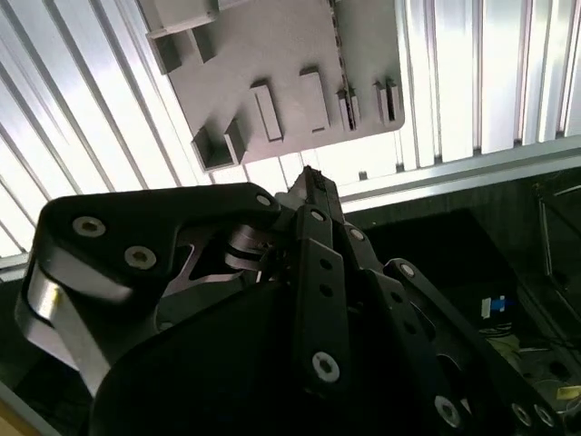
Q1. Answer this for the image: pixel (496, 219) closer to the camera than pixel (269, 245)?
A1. Nope

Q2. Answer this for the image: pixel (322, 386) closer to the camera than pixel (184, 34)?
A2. Yep

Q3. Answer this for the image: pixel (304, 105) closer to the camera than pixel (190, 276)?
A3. Nope

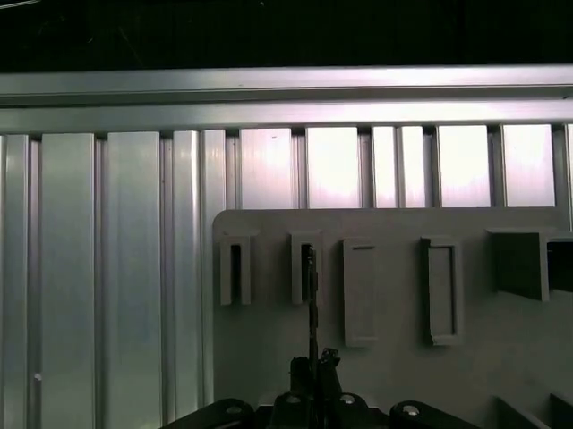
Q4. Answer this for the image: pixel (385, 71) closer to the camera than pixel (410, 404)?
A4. Nope

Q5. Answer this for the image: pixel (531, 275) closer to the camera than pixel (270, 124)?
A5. Yep

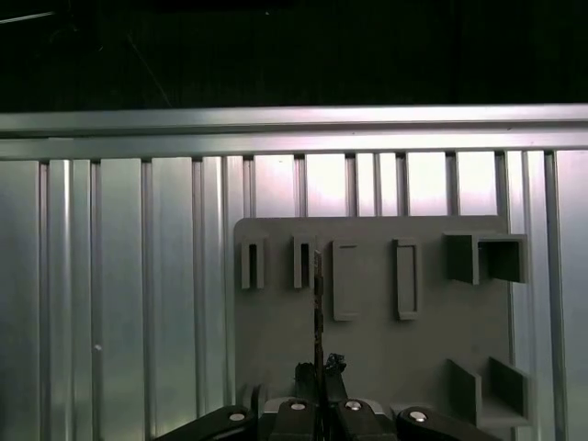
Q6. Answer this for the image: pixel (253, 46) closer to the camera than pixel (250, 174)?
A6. Nope

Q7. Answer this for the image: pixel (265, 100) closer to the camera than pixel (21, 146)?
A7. Nope

